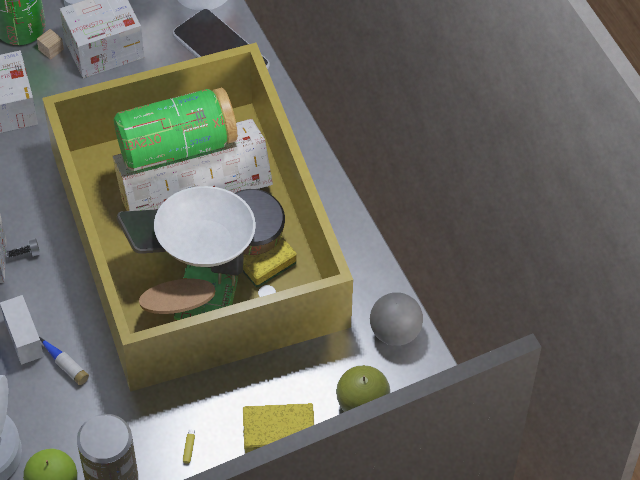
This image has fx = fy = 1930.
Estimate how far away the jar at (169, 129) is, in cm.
251.4
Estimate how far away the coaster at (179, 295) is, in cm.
248.9
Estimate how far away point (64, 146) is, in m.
2.53
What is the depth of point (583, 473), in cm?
299.1
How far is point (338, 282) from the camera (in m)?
2.42
